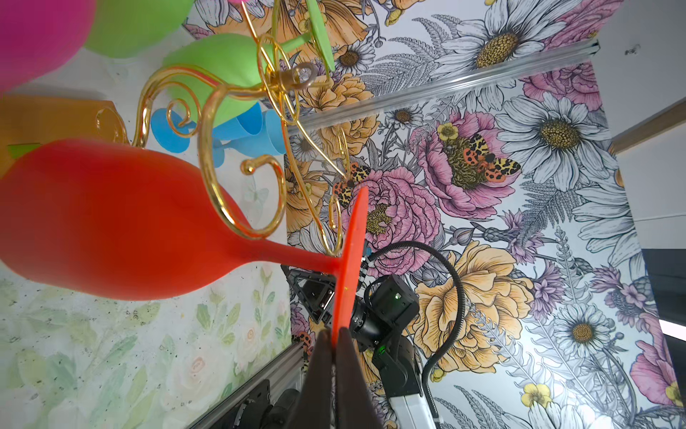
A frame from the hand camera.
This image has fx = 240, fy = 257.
The z-distance from the camera to point [614, 179] is 628 millimeters.
Of the two, point [491, 79] and point [189, 310], the farther is point [491, 79].
The depth of point [610, 56] is 655 millimeters.
The range from the camera to point [442, 87] is 772 millimeters.
